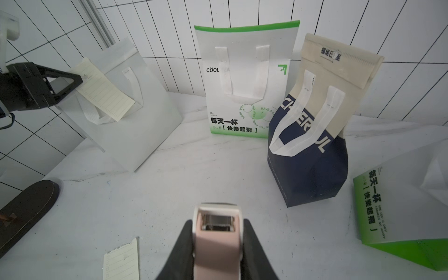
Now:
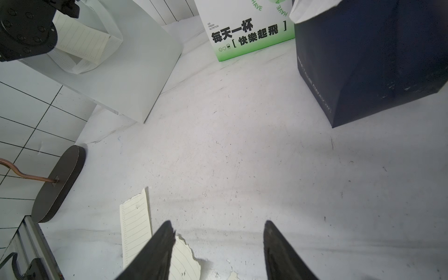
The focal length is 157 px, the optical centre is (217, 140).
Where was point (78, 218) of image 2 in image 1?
[38, 268]
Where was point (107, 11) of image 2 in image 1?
[136, 84]
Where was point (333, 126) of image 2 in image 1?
[287, 206]
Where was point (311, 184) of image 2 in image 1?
[275, 245]
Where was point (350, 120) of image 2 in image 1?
[296, 204]
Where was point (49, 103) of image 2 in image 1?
[33, 132]
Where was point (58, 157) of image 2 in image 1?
[19, 190]
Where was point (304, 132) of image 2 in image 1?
[271, 206]
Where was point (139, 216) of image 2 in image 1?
[126, 267]
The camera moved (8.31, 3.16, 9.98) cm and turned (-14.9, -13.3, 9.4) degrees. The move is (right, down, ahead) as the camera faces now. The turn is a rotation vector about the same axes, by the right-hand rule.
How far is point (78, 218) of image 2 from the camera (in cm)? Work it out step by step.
Same point in image 1: (38, 268)
Lens distortion: small, but non-square pixels can throw off triangulation
Estimated depth ≈ 38.9 cm
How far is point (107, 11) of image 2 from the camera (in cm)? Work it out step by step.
Same point in image 1: (136, 84)
Lens distortion: small, but non-square pixels can throw off triangulation
Estimated depth ≈ 34.5 cm
